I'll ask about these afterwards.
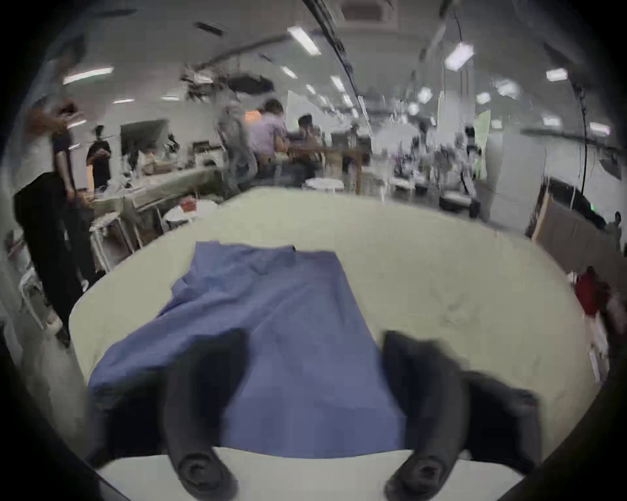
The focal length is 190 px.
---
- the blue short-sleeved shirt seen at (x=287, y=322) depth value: 274 mm
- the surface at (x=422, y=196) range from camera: 3158 mm
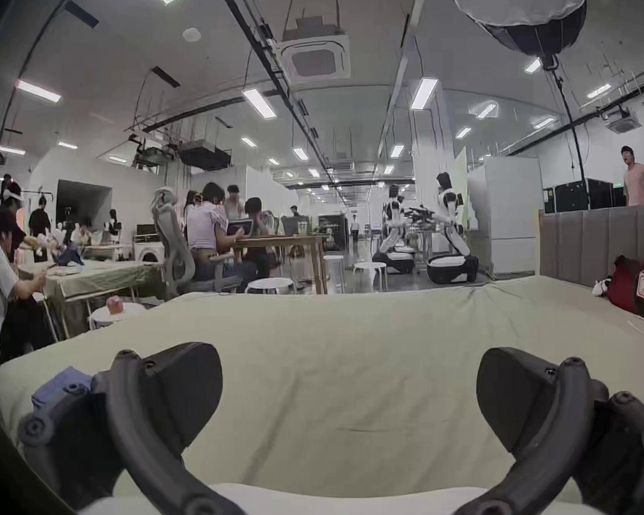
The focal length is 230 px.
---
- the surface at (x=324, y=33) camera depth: 2038 mm
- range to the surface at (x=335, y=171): 7679 mm
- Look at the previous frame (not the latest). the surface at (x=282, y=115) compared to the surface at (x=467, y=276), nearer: The surface at (x=467, y=276)
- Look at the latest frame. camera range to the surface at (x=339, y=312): 839 mm
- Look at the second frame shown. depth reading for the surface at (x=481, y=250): 2933 mm
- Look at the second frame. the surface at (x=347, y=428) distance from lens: 292 mm
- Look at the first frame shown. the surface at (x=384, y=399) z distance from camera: 169 mm
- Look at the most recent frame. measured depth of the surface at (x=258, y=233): 2386 mm
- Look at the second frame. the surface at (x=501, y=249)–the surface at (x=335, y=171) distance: 6235 mm
